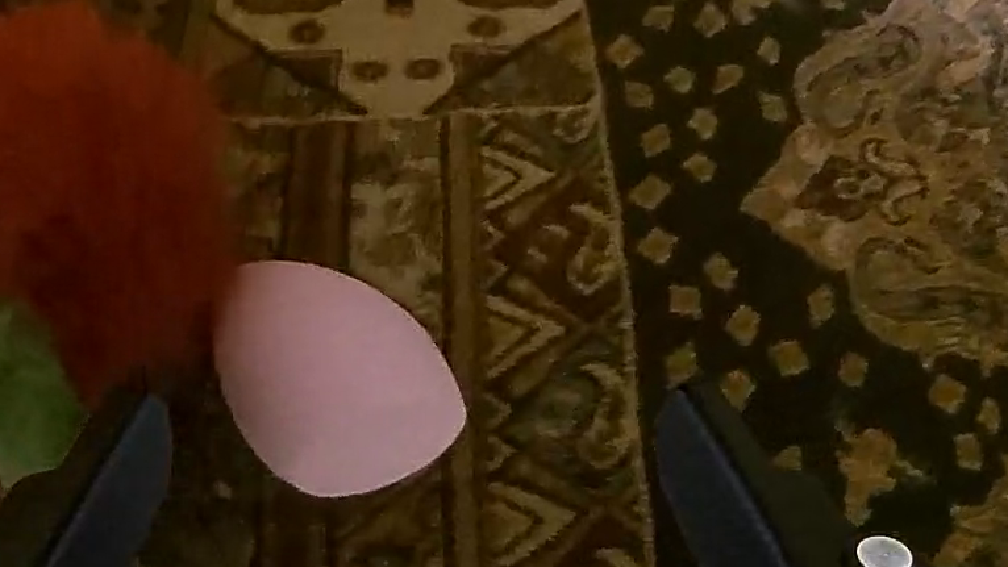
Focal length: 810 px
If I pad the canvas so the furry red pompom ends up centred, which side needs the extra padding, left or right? left
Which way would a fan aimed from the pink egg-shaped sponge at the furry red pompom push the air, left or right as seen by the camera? left
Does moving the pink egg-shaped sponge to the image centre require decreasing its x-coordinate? no
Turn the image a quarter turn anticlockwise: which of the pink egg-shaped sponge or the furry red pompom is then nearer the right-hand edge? the pink egg-shaped sponge
